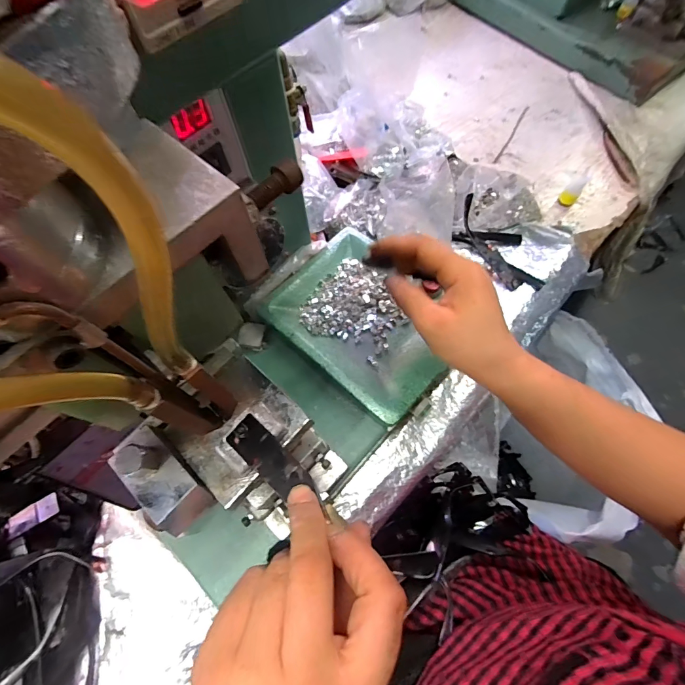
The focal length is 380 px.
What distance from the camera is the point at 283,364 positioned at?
424mm

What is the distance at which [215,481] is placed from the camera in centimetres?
23.7

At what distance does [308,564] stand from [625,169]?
955mm

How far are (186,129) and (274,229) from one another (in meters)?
0.148

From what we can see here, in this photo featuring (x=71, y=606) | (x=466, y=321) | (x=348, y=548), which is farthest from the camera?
(x=71, y=606)

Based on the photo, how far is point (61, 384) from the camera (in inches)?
4.19

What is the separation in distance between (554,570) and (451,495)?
136 mm

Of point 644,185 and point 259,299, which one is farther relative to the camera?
point 644,185

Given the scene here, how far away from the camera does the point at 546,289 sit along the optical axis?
0.524 m

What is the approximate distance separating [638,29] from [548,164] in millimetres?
479

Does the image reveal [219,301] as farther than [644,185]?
No

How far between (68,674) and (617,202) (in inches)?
39.40

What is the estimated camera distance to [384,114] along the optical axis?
0.610m

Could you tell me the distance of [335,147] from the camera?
1.995 feet

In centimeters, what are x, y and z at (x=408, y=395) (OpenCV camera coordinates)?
(6.6, 5.2, 37.1)

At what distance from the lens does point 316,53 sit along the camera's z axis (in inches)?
26.27

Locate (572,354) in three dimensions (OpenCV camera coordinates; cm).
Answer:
(47.5, 2.5, 77.6)

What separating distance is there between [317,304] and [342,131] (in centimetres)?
34.1

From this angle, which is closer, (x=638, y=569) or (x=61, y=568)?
(x=61, y=568)

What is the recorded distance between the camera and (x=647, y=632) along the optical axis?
216 mm

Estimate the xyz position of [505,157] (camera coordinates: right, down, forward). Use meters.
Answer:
(0.300, -0.341, 0.693)

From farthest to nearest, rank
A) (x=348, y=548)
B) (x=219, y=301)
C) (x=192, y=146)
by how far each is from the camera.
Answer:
(x=192, y=146), (x=348, y=548), (x=219, y=301)

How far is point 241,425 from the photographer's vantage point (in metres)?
0.238
